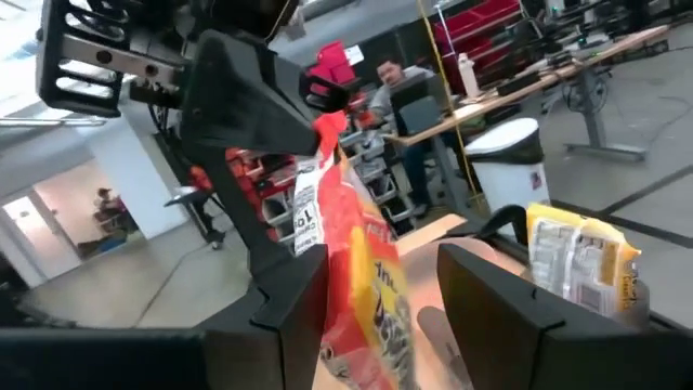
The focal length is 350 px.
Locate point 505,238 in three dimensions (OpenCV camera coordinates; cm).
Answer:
(26.4, 7.0, 58.6)

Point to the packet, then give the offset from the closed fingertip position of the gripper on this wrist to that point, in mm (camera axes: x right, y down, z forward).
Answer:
[363, 270], offset (-6, 3, -6)

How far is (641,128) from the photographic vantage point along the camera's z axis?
107.19 inches

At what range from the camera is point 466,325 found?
0.280ft

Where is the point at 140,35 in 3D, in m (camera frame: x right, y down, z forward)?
(-0.108, -0.084, 0.179)

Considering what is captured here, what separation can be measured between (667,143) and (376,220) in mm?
3138

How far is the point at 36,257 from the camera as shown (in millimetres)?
4490

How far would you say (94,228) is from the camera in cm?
463.6

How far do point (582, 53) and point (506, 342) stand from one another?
280.8cm

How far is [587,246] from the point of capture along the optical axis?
33.8 centimetres

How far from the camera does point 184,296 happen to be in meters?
3.254

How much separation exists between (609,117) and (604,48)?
122.0 centimetres

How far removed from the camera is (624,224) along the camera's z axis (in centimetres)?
180.6

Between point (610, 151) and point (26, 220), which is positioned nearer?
point (610, 151)

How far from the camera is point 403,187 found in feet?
7.770

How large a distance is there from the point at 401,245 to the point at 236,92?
62.1 centimetres

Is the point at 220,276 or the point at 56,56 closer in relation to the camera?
the point at 56,56

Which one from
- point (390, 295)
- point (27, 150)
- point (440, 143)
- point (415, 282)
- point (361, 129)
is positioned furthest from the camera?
point (27, 150)
